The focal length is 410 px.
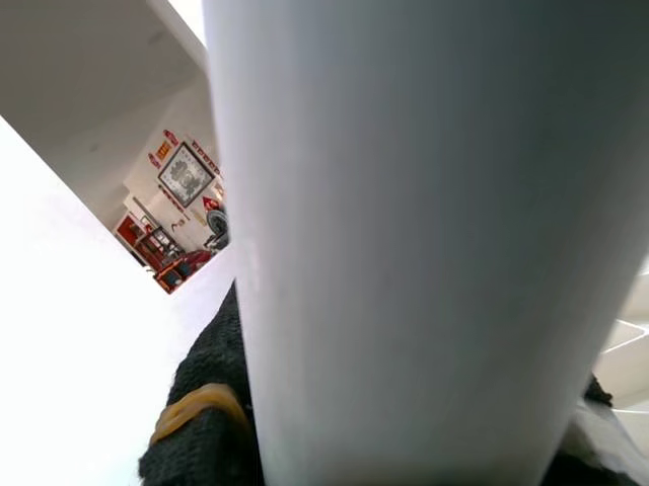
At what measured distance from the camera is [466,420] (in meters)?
0.066

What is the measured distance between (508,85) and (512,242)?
0.019 m

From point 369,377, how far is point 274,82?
45 millimetres

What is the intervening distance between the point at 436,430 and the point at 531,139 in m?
0.048

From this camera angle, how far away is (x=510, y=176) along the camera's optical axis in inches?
1.97

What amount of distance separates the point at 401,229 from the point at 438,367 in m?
0.023

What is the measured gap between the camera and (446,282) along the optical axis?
0.183 feet

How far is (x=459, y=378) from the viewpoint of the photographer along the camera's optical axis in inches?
2.44

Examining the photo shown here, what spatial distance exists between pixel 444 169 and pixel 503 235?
12 millimetres

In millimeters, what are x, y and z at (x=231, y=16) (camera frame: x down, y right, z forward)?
(-28, -12, 52)

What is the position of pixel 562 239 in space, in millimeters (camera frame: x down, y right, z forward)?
(0, 31, 54)

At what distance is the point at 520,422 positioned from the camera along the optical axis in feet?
0.219

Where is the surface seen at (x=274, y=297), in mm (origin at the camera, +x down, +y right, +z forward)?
(9, -8, 64)

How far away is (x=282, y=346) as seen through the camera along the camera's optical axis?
66 mm

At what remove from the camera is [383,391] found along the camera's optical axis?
6.4 centimetres

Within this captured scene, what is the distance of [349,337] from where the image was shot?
61mm

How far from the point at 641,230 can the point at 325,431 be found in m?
0.056

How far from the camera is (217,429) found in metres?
0.065
